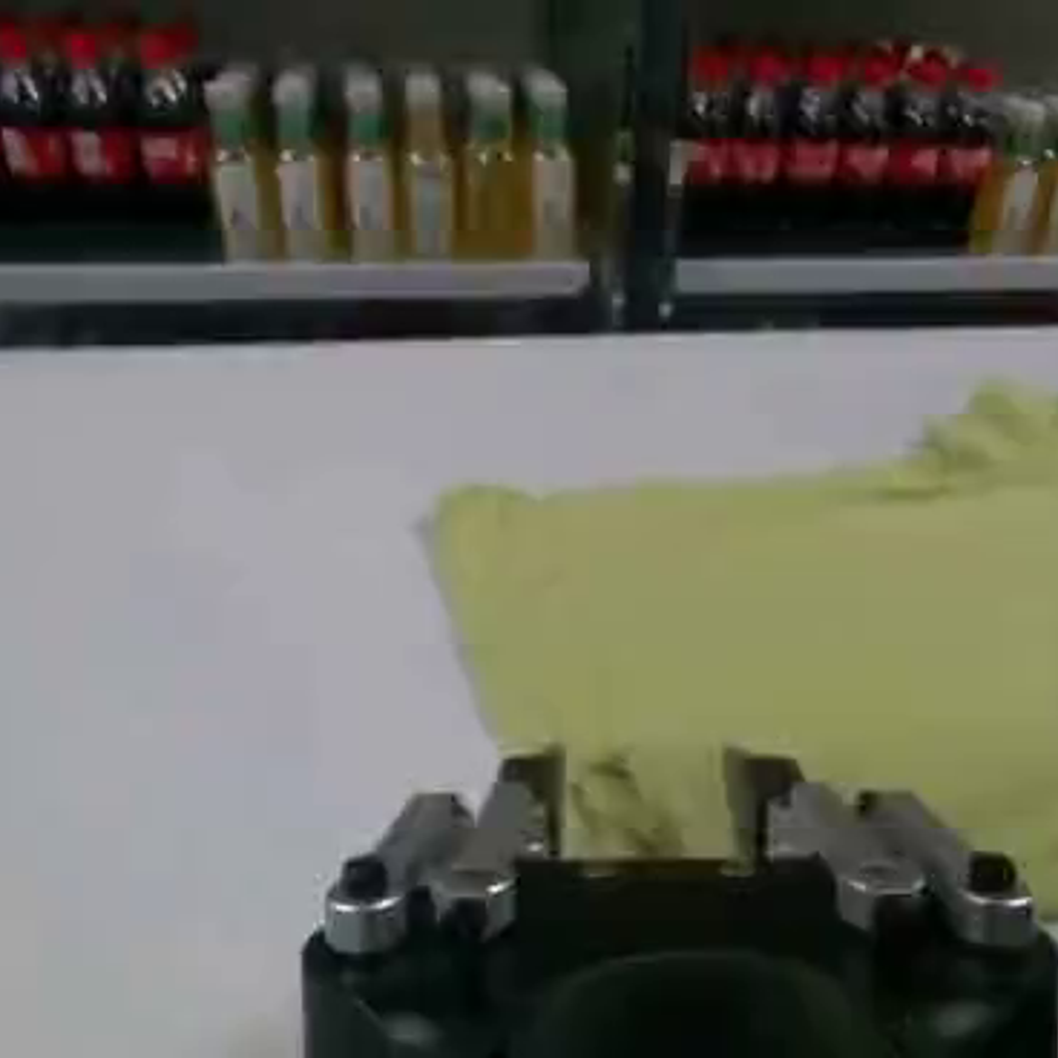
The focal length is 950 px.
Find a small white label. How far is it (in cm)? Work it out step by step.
Location: (234, 176)
Edge pixels: (232, 165), (246, 256)
Size in pixels = √((246 − 232)² + (256 − 165)²) = 92 px
Actual size ≈ 9.9 cm
Distance = focal length × actual size ÷ size in pixels = 950 × 9.9 ÷ 92 = 102.2 cm
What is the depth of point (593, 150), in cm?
111.2
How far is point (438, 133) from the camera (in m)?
1.103
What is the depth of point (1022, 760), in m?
0.307
